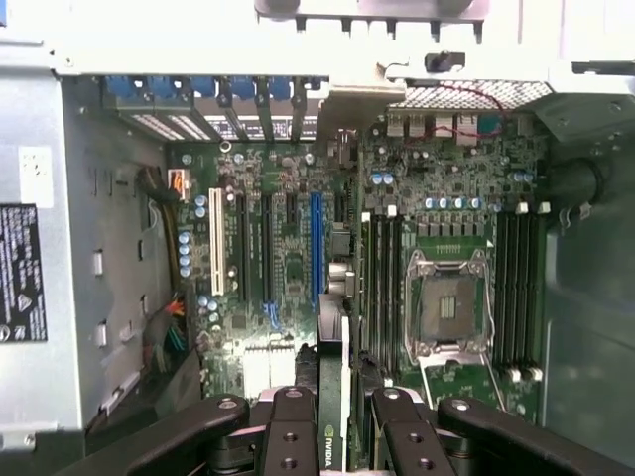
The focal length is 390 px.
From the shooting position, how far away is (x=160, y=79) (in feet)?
0.638

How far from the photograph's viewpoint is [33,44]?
16.9cm

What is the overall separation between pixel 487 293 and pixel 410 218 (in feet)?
0.318

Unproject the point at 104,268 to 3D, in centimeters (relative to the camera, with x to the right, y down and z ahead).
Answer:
(-11.6, 1.4, 21.2)

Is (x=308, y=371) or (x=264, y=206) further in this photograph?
(x=264, y=206)

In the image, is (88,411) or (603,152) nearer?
(88,411)

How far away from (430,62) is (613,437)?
29.0cm

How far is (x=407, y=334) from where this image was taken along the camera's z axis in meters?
0.344

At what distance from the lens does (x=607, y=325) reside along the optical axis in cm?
28.2

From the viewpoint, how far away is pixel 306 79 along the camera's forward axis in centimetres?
21.0

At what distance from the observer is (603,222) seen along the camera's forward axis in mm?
286

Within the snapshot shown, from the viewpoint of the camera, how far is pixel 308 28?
1.104 feet

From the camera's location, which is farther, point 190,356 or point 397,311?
point 397,311

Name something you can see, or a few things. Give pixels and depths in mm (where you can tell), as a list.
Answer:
- processor socket (445, 302): 345 mm
- gpu (331, 448)

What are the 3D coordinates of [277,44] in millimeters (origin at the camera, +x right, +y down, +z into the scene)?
(-17, -88, 172)

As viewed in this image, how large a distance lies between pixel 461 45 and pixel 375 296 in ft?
0.692

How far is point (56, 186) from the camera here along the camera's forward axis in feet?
0.573

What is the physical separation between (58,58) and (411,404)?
194 mm
